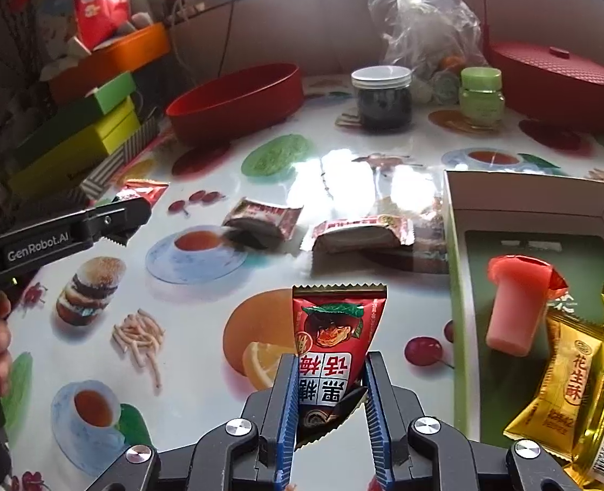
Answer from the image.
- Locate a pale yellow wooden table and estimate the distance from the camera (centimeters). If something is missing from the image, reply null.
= null
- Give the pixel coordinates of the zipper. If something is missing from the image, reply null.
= null
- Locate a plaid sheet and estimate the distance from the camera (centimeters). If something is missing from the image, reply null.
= null
- How far apart, point to point, are the surface at column 269, row 301 and the surface at column 590, row 304? Use centimeters.
= 21.2
